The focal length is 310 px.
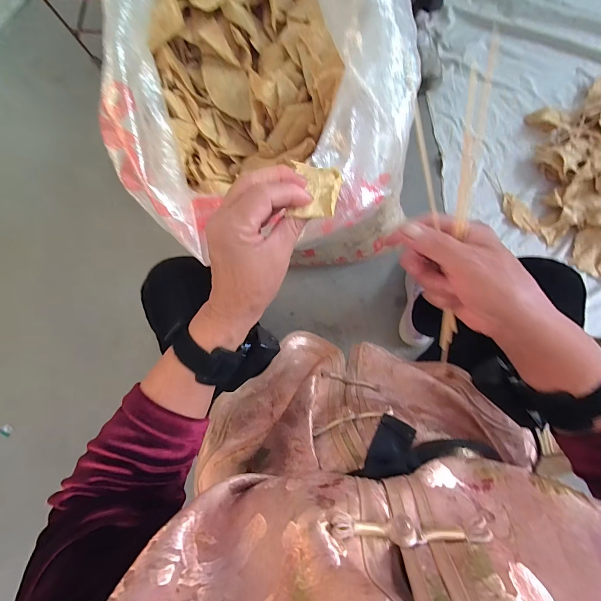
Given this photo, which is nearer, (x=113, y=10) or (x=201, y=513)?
(x=201, y=513)

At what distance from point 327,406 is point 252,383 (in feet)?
0.357

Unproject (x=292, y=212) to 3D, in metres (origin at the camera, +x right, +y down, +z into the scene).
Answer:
(-0.006, -0.070, 0.246)

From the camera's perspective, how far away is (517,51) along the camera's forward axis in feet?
3.094

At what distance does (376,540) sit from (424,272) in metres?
0.196

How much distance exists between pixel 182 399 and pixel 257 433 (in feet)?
0.559

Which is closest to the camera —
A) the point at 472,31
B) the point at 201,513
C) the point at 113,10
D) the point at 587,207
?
the point at 201,513

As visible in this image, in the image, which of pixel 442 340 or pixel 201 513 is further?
pixel 442 340

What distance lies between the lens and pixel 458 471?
0.204m

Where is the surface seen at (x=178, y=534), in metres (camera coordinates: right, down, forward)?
(-0.069, 0.133, 0.177)

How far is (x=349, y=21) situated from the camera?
32.9 cm

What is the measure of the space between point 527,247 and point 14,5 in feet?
5.904

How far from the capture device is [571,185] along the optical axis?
2.667ft

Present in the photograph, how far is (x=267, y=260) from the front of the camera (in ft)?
0.785

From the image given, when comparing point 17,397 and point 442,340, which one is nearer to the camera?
point 442,340

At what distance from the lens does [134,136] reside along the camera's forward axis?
0.309 metres

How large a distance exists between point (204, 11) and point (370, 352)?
491 mm

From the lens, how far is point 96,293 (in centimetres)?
100.1

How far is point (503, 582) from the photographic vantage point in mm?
138

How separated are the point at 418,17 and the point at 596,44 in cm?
54.4

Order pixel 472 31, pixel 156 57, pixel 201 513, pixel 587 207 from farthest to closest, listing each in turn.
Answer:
pixel 472 31 → pixel 587 207 → pixel 156 57 → pixel 201 513

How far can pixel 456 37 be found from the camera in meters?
0.932

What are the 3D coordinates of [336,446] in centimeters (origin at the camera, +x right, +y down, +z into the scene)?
(3.2, 13.1, 27.9)
